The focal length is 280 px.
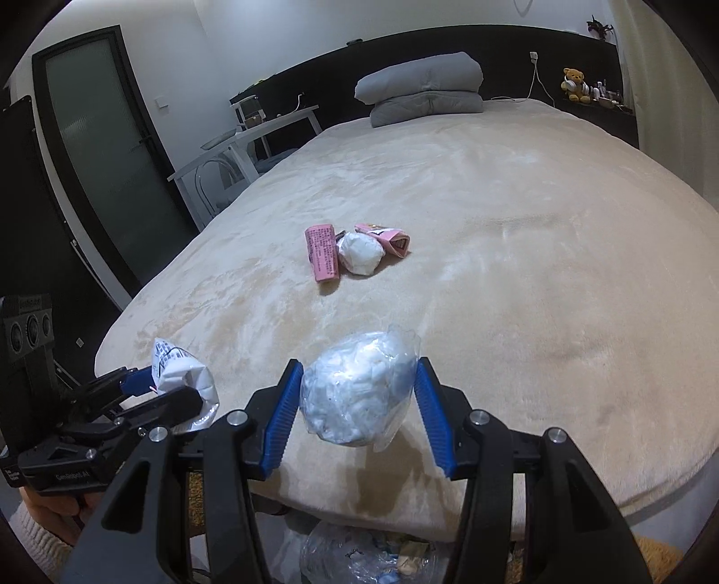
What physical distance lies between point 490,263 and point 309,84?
2008mm

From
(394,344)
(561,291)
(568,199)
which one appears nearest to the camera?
(394,344)

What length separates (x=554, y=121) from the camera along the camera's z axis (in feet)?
2.217

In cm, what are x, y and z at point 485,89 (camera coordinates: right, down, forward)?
(83.4, -134.0, 124.1)

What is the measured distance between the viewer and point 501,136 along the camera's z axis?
0.605 m

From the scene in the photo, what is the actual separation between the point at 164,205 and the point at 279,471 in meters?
1.721

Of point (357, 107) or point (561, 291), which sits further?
point (357, 107)

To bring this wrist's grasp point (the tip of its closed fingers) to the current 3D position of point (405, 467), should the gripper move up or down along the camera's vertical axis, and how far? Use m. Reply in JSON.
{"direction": "down", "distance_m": 0.087}

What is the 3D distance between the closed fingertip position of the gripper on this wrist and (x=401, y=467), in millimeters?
103

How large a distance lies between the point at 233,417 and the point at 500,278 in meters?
0.254

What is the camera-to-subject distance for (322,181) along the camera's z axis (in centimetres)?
65.2

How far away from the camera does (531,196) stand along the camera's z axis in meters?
0.335

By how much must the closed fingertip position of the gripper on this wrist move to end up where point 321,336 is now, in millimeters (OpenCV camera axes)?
(-34, 0, 136)

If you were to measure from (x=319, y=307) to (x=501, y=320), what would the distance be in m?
0.183

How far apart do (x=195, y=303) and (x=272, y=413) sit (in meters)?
0.380

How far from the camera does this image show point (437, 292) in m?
0.258

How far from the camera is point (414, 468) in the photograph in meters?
0.169

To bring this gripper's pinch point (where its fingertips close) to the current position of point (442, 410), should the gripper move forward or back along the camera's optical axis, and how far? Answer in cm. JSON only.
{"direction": "back", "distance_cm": 4.6}

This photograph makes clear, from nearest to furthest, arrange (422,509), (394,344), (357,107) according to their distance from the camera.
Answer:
(394,344)
(422,509)
(357,107)

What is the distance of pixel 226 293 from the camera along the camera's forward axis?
1.237 ft

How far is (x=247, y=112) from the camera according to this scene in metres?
1.379

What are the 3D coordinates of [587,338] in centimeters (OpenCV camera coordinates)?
(19.4, 3.3, 16.8)

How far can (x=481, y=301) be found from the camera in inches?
9.14

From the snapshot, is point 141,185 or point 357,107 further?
point 357,107

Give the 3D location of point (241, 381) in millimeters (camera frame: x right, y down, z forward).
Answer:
(-120, 88, 266)

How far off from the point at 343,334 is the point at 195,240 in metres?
0.660
